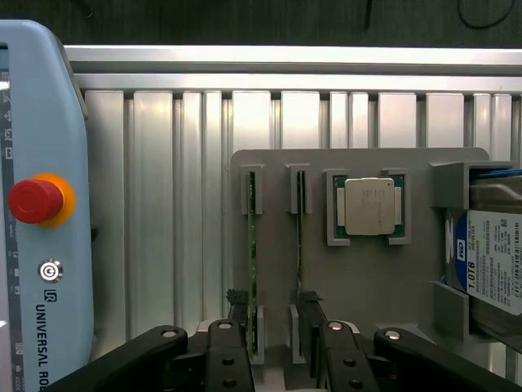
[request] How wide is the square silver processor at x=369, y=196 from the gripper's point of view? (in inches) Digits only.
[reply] 1.5
